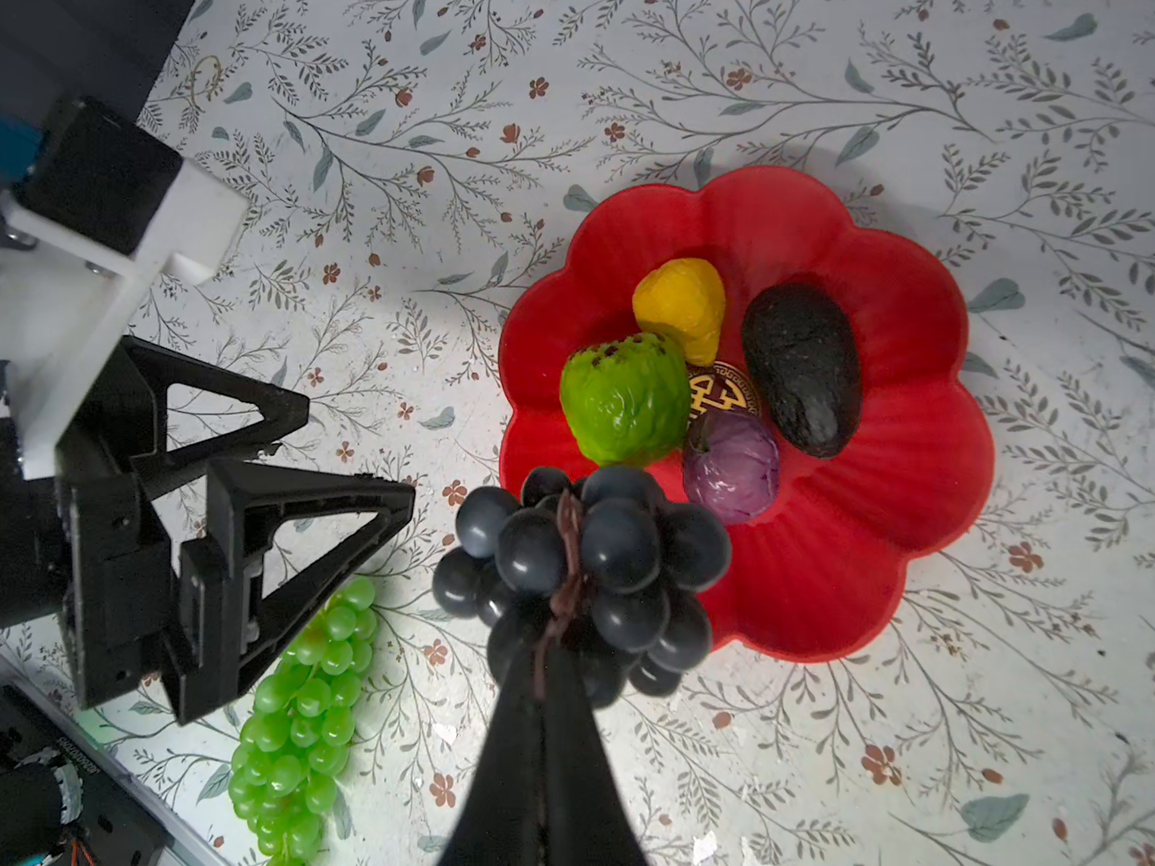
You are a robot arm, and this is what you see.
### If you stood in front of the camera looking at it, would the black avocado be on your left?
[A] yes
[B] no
A

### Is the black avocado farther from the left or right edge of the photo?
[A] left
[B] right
A

